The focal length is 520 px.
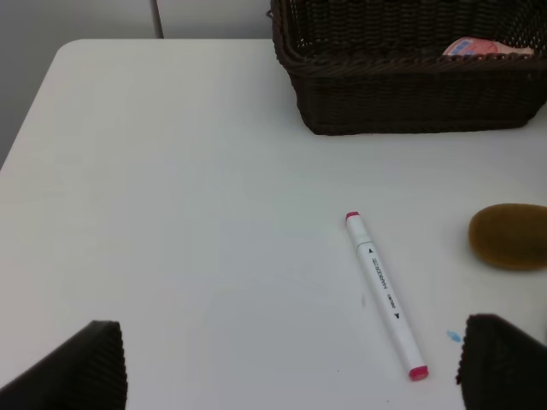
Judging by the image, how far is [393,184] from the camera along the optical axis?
1.658ft

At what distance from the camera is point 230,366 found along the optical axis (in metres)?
0.381

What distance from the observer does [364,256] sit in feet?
1.408

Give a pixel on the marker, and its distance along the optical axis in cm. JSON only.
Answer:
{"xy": [385, 294], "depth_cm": 40.5}

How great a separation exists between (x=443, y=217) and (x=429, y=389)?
166 mm

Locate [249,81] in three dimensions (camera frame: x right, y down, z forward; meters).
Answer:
(-0.028, -0.144, 0.622)

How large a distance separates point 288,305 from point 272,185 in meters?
0.134

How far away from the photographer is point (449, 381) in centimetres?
37.2

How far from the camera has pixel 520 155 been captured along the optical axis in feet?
1.749

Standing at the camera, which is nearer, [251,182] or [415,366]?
[415,366]

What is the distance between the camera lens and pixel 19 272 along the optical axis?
43.8 cm

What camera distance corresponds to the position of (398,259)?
44.4 centimetres

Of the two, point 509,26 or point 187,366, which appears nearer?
point 187,366

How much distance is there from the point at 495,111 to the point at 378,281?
242mm

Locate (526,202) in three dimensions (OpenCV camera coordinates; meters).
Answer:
(0.238, 0.000, 0.491)

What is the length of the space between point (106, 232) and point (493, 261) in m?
0.330

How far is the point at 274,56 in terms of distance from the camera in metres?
0.658

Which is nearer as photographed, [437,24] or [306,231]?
[306,231]
